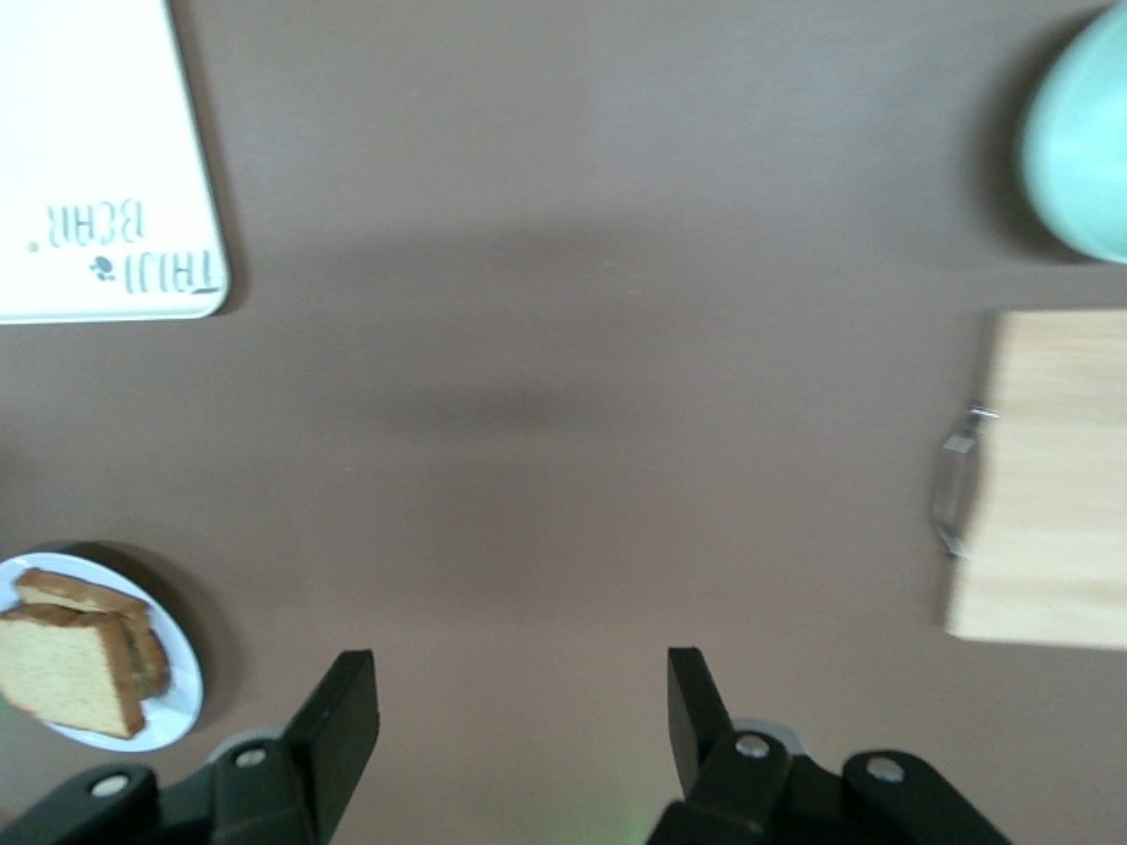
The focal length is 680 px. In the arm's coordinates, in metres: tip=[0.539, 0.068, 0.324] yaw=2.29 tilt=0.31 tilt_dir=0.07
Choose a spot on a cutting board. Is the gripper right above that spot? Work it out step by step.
Cutting board: at (1043, 555)
Where the gripper would land: (636, 346)
Gap right in the picture ≈ 0.280 m
Gap up in the picture ≈ -0.131 m
Picture right, in the arm's axes = (cos(yaw), sin(yaw)) = (cos(2.29), sin(2.29)) = (-0.659, 0.752)
Picture up, in the arm's axes = (-sin(yaw), cos(yaw)) = (-0.752, -0.659)
Move = gap right × picture right + gap up × picture up = 0.280 × (-0.659, 0.752) + (-0.131) × (-0.752, -0.659) = (-0.086, 0.297) m
Goal = tip + move = (0.539, 0.068) + (-0.086, 0.297) = (0.453, 0.365) m
Length of the move = √((-0.086)² + 0.297²) = 0.309 m
Lined up (within 0.02 m)? 0.309 ≥ 0.02, so no
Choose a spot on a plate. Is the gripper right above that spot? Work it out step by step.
Plate: at (1075, 150)
Where the gripper would land: (636, 346)
Gap right in the picture ≈ 0.239 m
Gap up in the picture ≈ 0.124 m
Picture right, in the arm's axes = (cos(yaw), sin(yaw)) = (cos(2.29), sin(2.29)) = (-0.659, 0.752)
Picture up, in the arm's axes = (-sin(yaw), cos(yaw)) = (-0.752, -0.659)
Move = gap right × picture right + gap up × picture up = 0.239 × (-0.659, 0.752) + 0.124 × (-0.752, -0.659) = (-0.251, 0.098) m
Goal = tip + move = (0.539, 0.068) + (-0.251, 0.098) = (0.288, 0.166) m
Length of the move = √((-0.251)² + 0.098²) = 0.269 m
Lined up (within 0.02 m)? 0.269 ≥ 0.02, so no
